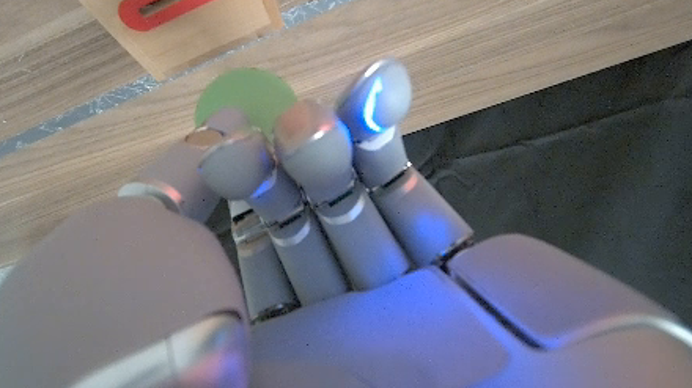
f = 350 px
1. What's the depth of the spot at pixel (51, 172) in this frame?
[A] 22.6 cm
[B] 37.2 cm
B
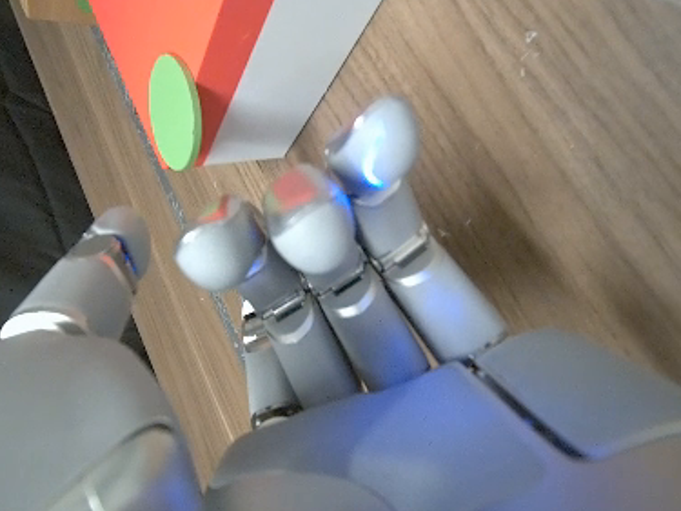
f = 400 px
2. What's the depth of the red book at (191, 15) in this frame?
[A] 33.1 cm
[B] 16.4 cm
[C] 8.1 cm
B
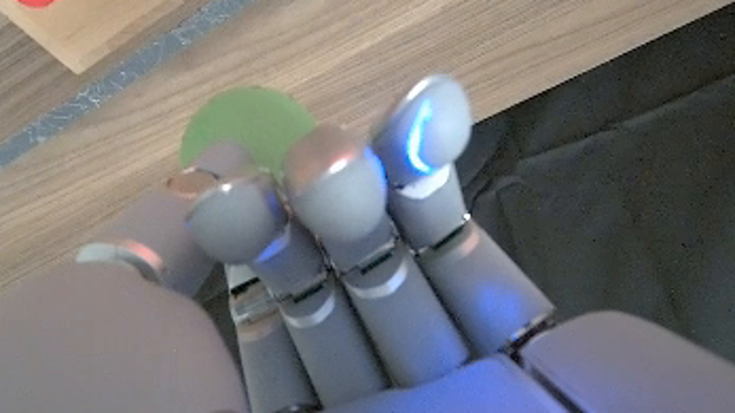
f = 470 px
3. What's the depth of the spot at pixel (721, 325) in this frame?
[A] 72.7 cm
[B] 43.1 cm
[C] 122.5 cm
B
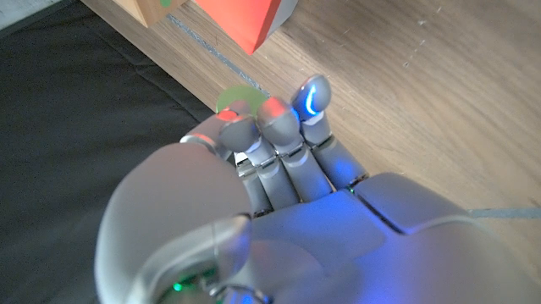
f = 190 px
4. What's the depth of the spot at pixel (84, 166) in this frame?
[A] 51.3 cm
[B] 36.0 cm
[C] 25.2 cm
A
